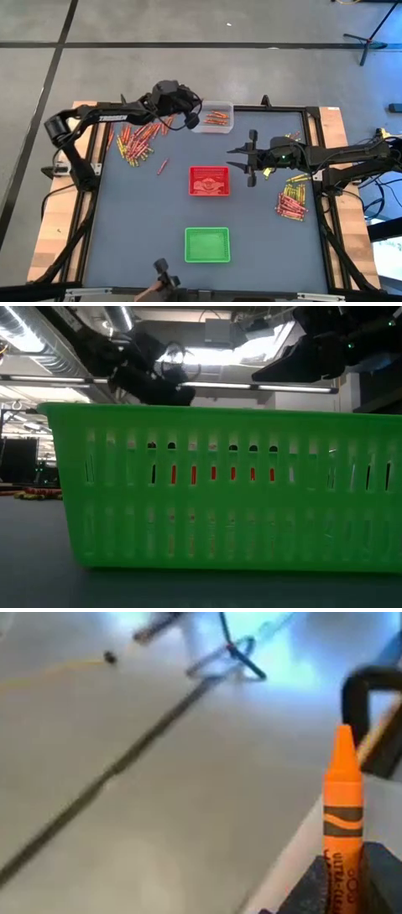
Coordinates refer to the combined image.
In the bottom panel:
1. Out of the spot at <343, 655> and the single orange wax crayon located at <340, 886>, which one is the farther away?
the spot at <343, 655>
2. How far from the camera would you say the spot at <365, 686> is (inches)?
16.6 inches
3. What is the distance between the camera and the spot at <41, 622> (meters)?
3.185 meters
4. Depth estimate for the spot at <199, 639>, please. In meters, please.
2.504 meters
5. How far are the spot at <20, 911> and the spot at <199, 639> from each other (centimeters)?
155.0 centimeters
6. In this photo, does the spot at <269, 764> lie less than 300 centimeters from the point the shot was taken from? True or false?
true
